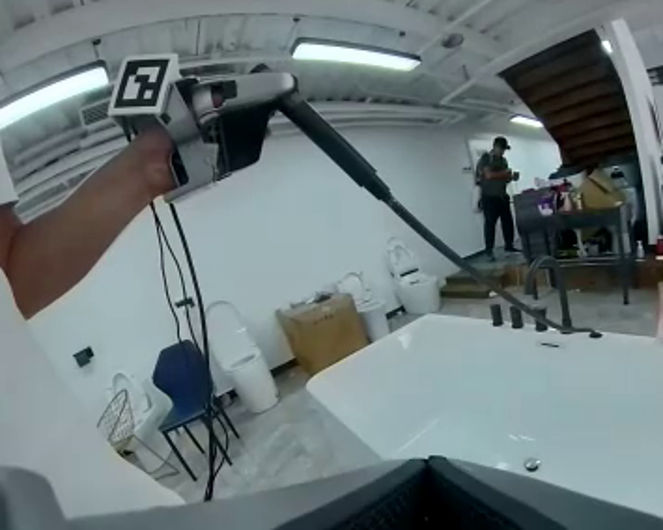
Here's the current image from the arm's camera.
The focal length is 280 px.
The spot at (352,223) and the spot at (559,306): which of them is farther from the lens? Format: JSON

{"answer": "spot at (352,223)"}

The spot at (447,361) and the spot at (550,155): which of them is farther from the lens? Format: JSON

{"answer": "spot at (550,155)"}

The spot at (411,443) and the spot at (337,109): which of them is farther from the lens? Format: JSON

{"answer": "spot at (337,109)"}

